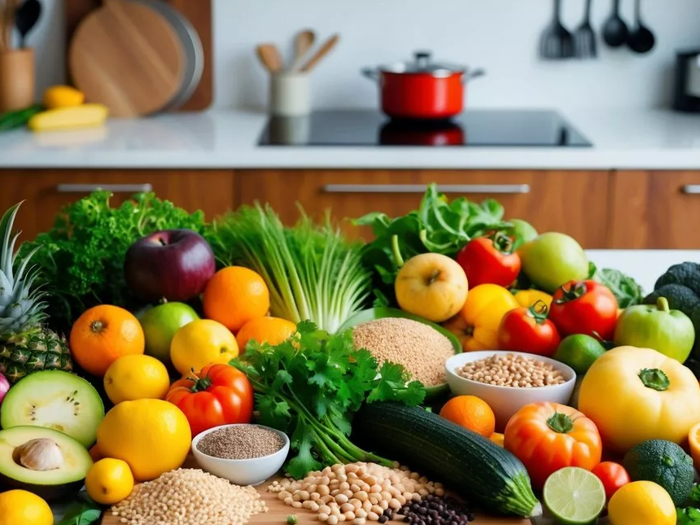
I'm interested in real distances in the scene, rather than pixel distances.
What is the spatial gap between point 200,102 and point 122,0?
442mm

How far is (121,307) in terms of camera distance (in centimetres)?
180

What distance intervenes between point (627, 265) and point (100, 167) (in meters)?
1.62

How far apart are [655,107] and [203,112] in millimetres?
1646

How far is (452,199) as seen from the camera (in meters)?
3.25

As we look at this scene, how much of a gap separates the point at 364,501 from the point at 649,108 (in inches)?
118

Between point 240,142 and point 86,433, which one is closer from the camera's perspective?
point 86,433

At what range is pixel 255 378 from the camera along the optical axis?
1476 mm

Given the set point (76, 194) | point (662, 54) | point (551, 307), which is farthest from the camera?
point (662, 54)

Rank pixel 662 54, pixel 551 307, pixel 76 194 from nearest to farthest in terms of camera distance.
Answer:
1. pixel 551 307
2. pixel 76 194
3. pixel 662 54

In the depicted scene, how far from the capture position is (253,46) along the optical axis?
388cm

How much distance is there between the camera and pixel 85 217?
5.93ft

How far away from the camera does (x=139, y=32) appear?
12.2ft

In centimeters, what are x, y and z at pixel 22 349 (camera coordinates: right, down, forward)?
(-47, 12, 151)

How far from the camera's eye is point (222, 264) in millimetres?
1914

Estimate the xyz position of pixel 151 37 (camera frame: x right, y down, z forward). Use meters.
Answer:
(-0.69, -0.79, 3.73)

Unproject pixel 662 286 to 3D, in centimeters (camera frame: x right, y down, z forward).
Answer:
(50, 4, 172)

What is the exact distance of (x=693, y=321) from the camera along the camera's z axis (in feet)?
5.41

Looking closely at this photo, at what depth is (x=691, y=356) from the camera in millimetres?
1684

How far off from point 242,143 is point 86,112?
0.60m

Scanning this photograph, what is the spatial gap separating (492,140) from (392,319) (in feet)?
5.75

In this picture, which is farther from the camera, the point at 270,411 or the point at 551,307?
the point at 551,307
